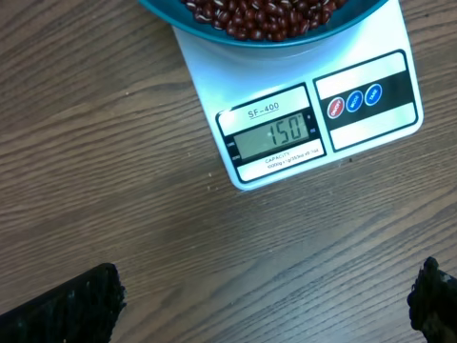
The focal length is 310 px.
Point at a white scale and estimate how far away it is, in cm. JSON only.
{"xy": [308, 103], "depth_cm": 22.2}
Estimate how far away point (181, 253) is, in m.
0.257
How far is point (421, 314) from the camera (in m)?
0.096
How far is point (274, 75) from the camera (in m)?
0.216
